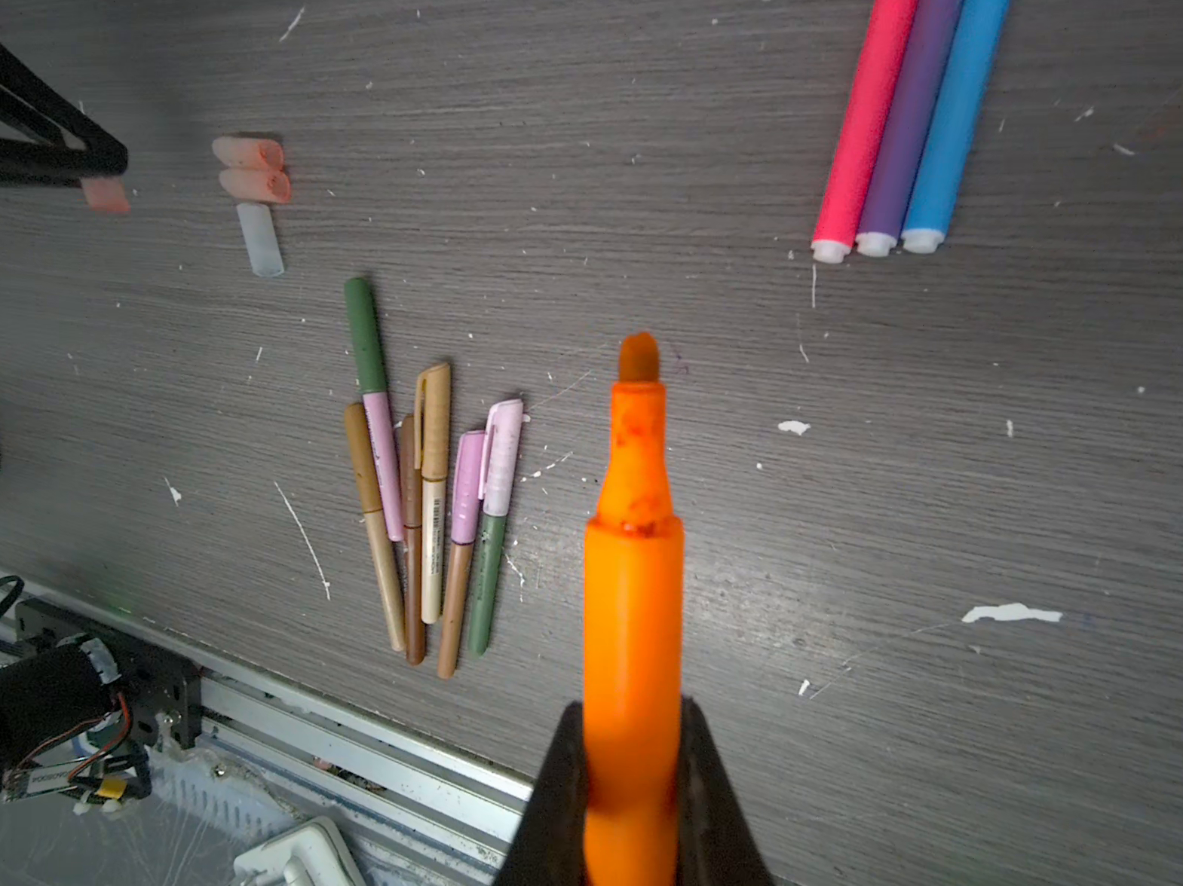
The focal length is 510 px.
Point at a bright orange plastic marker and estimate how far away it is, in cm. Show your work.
Position in the image: (644, 846)
Edges: (583, 609), (681, 610)
Apparent span = √((681 − 583)² + (610 − 609)²) = 98 px
Physical span ≈ 1.3 cm
Depth = focal length × physical span ÷ apparent span = 510 × 1.3 ÷ 98 = 6.8 cm
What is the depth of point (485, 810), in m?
0.300
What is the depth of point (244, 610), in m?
0.347
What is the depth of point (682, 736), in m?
0.078
